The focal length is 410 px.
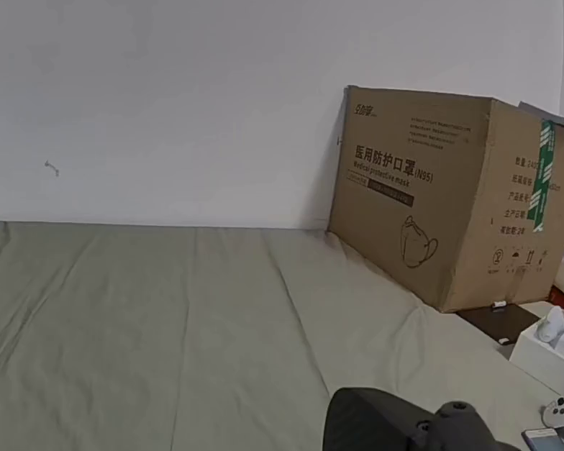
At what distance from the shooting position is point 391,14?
1.33 meters

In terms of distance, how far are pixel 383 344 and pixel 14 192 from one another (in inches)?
41.18

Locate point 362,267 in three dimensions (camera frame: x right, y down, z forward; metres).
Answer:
(0.230, 0.117, 1.151)

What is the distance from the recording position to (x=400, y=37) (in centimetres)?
137.1

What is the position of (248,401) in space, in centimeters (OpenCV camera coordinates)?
(-3.6, 24.5, 54.5)

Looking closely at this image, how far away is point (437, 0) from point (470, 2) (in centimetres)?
19.8

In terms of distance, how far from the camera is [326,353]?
0.70m

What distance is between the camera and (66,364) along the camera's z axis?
514 mm

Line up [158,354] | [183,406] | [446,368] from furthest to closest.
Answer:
[446,368] > [158,354] > [183,406]

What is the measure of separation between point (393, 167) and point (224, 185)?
20.35 inches

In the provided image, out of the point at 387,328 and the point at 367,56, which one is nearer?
the point at 387,328

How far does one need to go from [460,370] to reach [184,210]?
89.0cm

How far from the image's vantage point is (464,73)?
153.8 cm

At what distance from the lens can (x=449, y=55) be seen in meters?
1.48

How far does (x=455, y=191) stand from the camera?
943 millimetres

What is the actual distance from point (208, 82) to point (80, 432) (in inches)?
39.81

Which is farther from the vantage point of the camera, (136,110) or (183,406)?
(136,110)

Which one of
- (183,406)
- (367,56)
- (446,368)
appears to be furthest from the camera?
(367,56)

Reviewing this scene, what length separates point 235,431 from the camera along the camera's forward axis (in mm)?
482

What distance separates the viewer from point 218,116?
3.935 ft

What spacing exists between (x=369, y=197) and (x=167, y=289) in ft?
2.30

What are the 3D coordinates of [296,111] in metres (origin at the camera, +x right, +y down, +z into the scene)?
(0.058, -0.361, 1.301)
